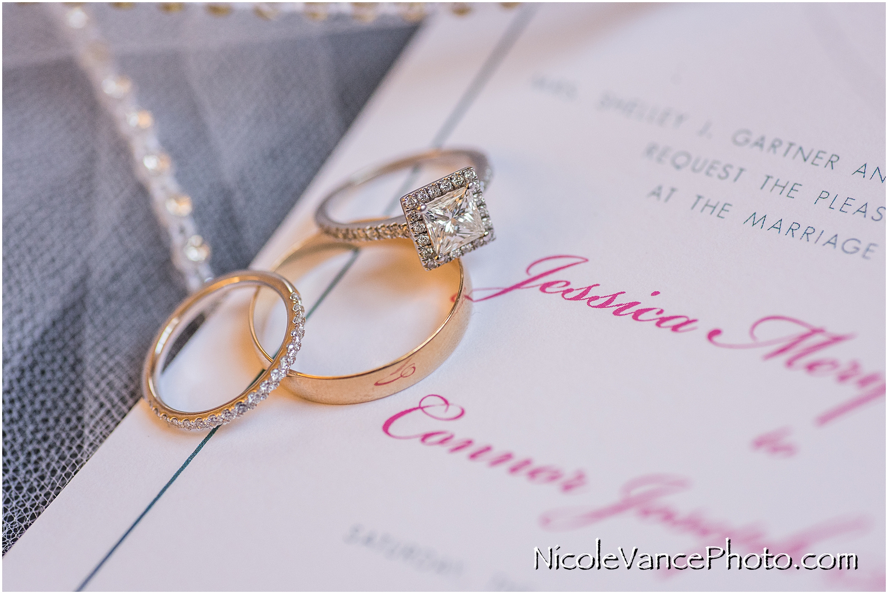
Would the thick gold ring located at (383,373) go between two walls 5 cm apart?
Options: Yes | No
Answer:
Yes
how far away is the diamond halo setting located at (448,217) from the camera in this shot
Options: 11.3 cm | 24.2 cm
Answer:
11.3 cm
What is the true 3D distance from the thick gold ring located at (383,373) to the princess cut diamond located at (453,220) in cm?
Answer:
1.7 cm.
